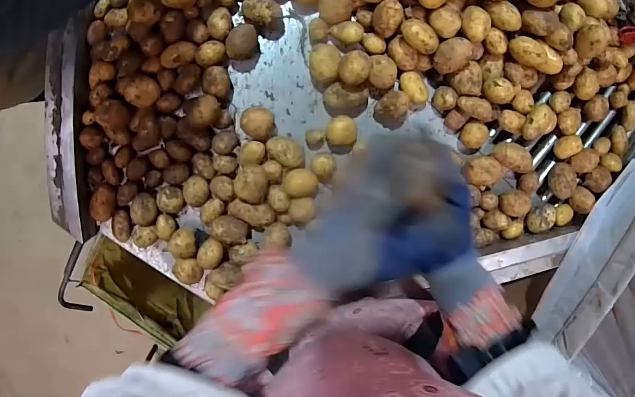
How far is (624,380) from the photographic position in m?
0.562

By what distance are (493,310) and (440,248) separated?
8.7cm

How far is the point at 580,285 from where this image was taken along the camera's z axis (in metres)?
0.510

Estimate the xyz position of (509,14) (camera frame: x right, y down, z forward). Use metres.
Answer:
(0.237, -0.252, 0.432)

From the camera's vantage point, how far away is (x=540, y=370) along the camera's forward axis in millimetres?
310

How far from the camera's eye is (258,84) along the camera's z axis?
51.2cm

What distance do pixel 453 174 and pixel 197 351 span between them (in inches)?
11.13

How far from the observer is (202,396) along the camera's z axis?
0.271 metres

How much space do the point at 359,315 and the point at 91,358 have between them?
1345 millimetres

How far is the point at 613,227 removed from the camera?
0.503 meters

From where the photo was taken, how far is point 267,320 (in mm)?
312

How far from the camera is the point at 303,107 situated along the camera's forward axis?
1.722 ft

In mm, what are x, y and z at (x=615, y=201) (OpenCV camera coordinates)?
(470, -23, 503)

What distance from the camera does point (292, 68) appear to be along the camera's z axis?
0.509 metres

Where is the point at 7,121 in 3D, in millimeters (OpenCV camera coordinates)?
(-1134, -362, 1113)
